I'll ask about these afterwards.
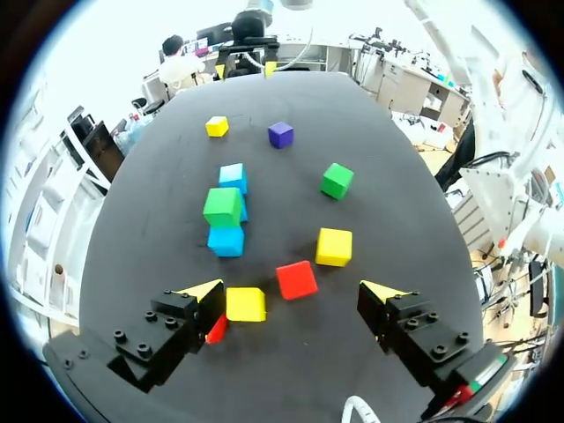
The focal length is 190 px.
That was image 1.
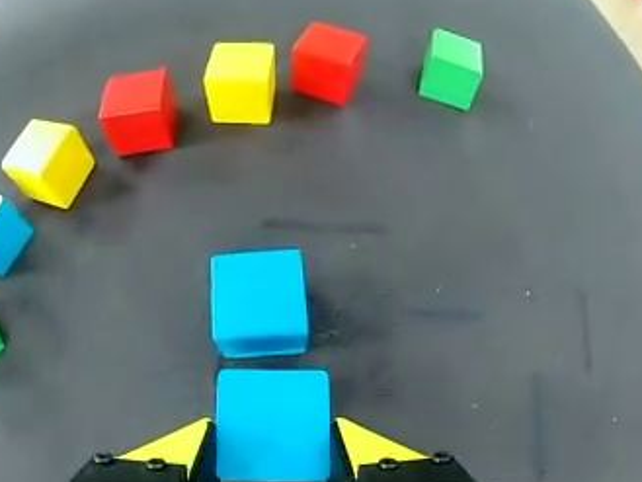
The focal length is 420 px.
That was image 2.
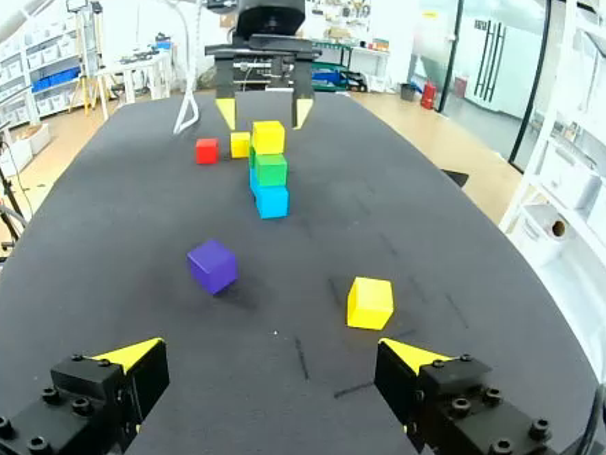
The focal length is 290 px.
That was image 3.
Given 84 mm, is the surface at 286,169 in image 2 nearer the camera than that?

no

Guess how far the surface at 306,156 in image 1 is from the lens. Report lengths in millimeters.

284 mm

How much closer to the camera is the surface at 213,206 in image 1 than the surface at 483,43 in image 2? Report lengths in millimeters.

90 mm

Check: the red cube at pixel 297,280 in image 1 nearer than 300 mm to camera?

yes

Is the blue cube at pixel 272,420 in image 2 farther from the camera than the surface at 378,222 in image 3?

no

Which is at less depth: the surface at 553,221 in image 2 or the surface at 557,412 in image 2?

the surface at 557,412 in image 2

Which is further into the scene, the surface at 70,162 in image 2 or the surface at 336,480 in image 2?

the surface at 70,162 in image 2

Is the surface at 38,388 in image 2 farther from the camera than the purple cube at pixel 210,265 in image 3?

no

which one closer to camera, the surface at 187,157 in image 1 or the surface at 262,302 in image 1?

the surface at 262,302 in image 1

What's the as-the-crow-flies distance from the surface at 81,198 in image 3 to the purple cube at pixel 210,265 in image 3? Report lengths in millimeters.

267 mm

